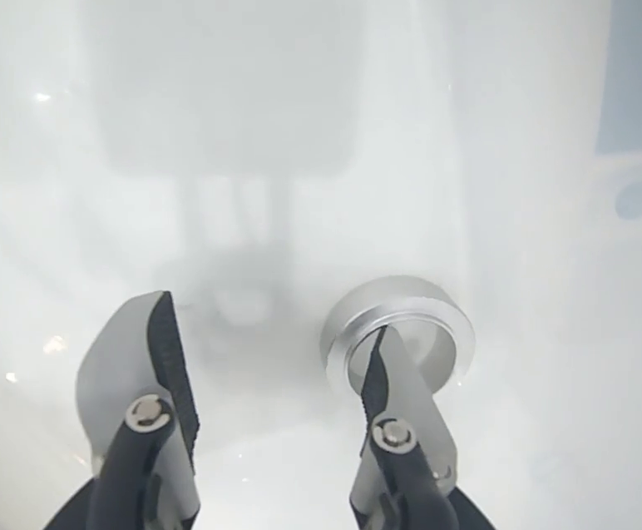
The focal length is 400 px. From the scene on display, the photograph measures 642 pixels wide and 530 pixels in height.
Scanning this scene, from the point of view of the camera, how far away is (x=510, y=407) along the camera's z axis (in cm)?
16.4

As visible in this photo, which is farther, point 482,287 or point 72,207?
point 482,287

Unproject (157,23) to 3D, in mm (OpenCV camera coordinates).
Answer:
(-39, -58, 100)

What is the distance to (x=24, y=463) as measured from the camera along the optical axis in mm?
144

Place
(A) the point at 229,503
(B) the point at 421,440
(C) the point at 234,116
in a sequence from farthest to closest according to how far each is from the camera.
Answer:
(A) the point at 229,503 > (C) the point at 234,116 > (B) the point at 421,440

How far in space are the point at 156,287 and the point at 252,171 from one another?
0.156 feet

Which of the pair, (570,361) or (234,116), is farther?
(570,361)

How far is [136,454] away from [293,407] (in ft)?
0.286

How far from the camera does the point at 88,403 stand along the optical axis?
0.086 m

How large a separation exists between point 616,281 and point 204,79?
0.482 feet

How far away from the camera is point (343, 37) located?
108mm

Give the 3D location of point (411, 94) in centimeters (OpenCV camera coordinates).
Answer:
(2.3, -4.4, 11.5)

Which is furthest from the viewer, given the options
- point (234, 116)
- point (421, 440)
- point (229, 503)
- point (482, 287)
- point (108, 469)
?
point (229, 503)

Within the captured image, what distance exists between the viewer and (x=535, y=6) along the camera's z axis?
111mm

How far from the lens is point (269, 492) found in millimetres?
171

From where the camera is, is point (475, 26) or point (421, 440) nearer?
point (421, 440)

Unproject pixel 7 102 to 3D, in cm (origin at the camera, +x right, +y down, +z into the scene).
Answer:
(-8.1, -4.3, 9.9)

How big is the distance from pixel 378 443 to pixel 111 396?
0.209 ft

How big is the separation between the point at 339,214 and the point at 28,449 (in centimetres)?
15.9

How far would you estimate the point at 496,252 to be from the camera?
0.136 m

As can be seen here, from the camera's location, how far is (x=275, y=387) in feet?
0.481

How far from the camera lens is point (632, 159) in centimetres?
13.0

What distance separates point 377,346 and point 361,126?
0.201 ft
